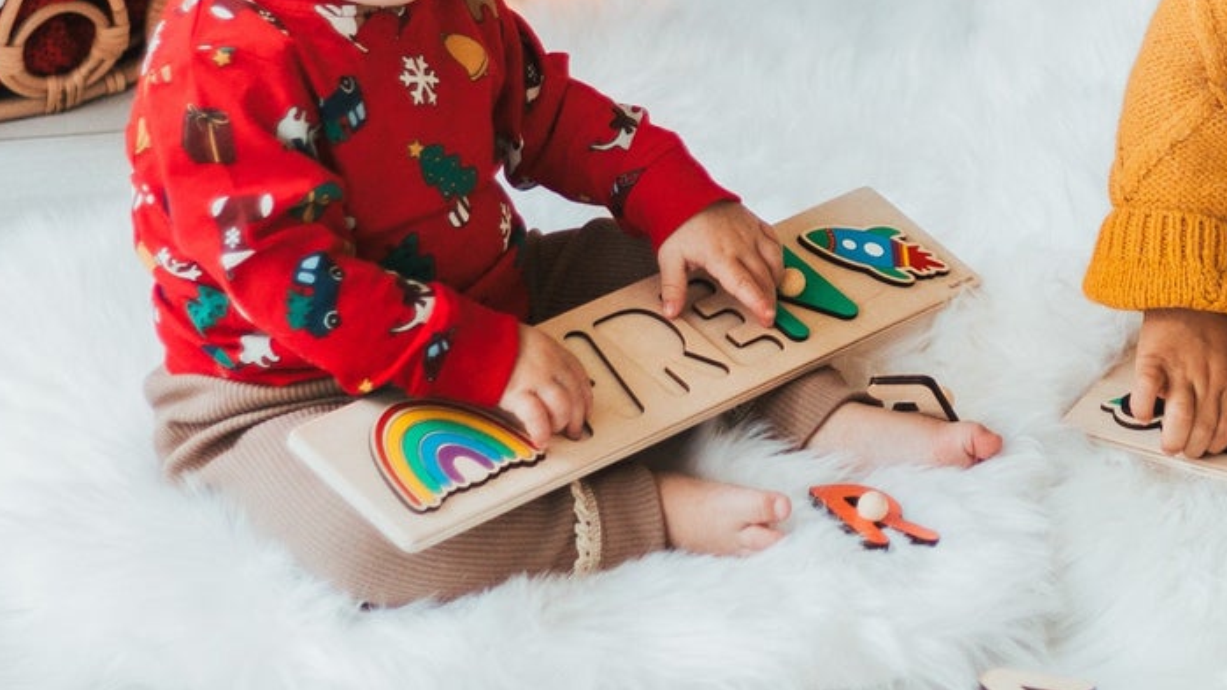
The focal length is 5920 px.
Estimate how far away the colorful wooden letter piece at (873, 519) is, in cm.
313.2
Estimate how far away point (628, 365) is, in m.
3.147
